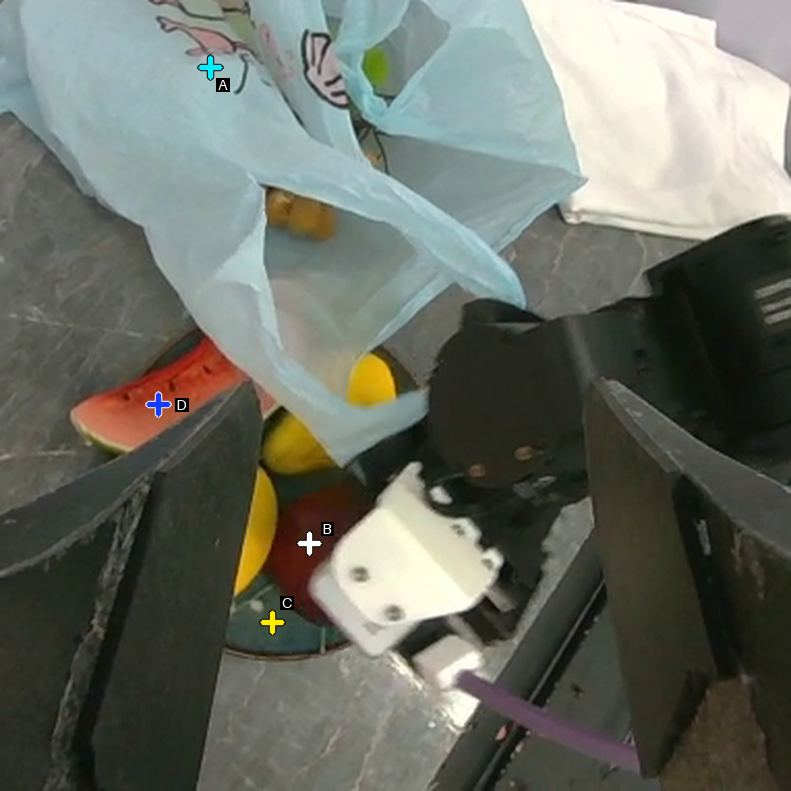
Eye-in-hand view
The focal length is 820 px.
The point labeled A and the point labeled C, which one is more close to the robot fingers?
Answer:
the point labeled A
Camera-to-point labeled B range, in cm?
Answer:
44.3cm
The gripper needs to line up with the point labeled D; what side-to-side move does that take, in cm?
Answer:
left 14.8cm
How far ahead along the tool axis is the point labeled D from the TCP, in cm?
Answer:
16.0cm
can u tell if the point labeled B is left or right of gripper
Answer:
left
